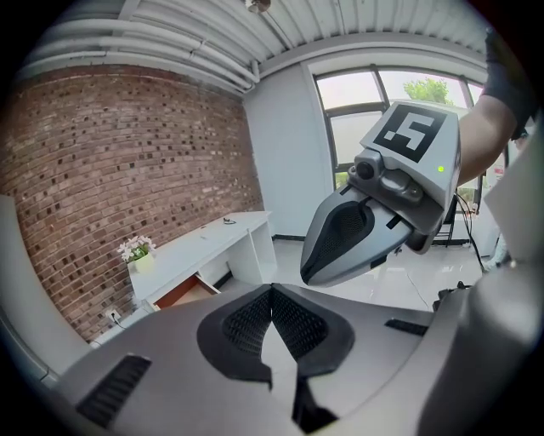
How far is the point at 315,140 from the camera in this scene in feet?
5.085

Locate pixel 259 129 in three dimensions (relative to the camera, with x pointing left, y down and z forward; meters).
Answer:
(0.208, -1.433, 1.825)

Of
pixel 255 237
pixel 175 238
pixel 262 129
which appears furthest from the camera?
pixel 262 129

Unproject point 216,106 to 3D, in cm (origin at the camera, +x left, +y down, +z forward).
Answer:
(75.2, -150.1, 131.9)

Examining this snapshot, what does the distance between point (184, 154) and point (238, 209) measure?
0.971m

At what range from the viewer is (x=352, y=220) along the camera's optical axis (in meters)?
0.130

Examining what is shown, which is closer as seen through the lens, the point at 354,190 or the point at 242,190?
the point at 354,190

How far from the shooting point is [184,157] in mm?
1084

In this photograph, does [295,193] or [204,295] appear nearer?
[204,295]

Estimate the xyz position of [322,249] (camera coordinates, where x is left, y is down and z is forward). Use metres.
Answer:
(-0.052, 0.032, 0.128)

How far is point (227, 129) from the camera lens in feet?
4.997

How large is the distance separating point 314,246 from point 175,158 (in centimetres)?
145.9

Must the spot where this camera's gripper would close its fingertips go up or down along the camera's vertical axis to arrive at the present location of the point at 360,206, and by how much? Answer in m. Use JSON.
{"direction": "up", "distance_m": 0.067}

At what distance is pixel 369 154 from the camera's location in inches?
3.97

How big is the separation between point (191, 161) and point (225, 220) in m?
0.736

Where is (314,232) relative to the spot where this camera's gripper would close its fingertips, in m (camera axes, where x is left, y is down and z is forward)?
(-0.038, -0.038, 0.028)

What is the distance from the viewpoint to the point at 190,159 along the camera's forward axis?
1.149 metres

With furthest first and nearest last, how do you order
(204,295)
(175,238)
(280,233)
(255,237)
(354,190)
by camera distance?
(280,233), (255,237), (175,238), (204,295), (354,190)

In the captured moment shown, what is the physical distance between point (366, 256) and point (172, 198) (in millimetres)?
1393

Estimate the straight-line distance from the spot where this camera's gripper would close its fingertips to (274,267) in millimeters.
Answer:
1570

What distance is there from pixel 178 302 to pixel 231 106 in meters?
2.392

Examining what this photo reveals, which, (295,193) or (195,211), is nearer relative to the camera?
(195,211)

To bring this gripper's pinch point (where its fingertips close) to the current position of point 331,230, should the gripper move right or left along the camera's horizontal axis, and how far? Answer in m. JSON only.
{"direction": "right", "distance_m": 0.057}

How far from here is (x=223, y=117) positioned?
1.444m

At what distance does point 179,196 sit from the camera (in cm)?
108.5

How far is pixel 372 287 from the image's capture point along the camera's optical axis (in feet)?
3.474

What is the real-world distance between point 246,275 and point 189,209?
0.948 meters
